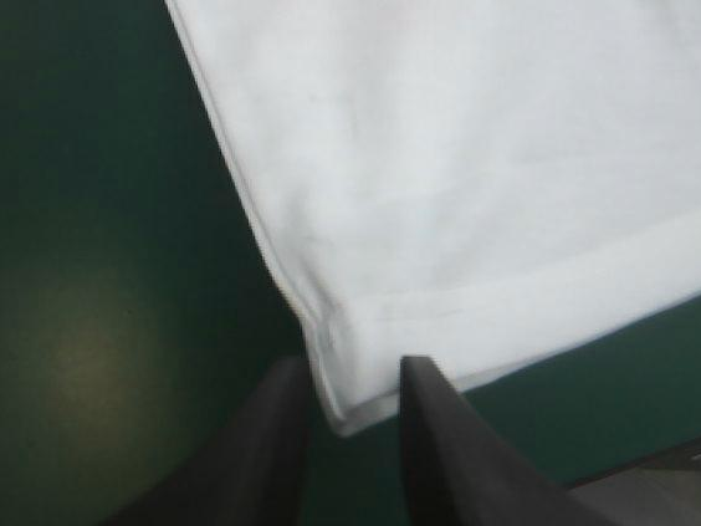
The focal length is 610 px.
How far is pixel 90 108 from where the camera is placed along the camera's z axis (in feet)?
0.63

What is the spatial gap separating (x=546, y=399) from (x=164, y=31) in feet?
0.53

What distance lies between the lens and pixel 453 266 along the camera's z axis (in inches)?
6.82

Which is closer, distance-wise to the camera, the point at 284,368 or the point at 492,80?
the point at 284,368

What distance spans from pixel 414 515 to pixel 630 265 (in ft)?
0.36

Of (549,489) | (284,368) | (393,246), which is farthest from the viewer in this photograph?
(393,246)

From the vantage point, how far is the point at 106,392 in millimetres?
188

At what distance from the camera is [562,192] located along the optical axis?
184 mm

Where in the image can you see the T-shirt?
(481,157)

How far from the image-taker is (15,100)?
191 millimetres

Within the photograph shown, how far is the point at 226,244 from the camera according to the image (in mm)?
190

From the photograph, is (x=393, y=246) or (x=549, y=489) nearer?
(x=549, y=489)

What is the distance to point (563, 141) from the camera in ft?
0.62

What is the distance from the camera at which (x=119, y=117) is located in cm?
19.1

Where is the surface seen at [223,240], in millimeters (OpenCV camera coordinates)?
(-40, -7, 191)

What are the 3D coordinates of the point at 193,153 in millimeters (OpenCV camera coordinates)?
(-49, -34, 192)

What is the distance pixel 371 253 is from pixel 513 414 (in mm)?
64

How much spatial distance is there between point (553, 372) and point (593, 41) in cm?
10.6
